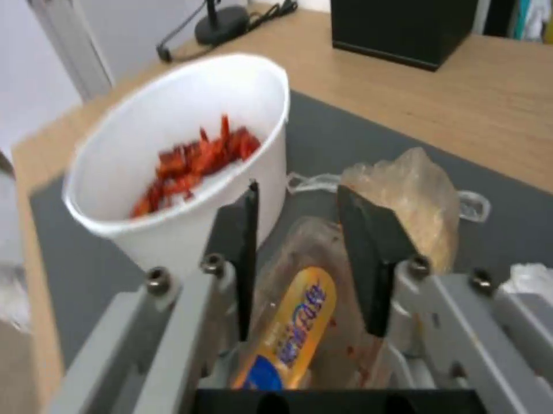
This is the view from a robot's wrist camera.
Q: As seen in the photo, which lies farther from the camera: the point at (x=108, y=261) or the point at (x=222, y=287)?
(A) the point at (x=108, y=261)
(B) the point at (x=222, y=287)
A: A
Q: what's the real distance the point at (x=108, y=261) to the point at (x=222, y=287)
(A) 29.0 cm
(B) 55.7 cm
(C) 107.0 cm
A: A
Q: Which one's further back, the point at (x=89, y=162) or the point at (x=362, y=107)?
(A) the point at (x=362, y=107)
(B) the point at (x=89, y=162)
A: A
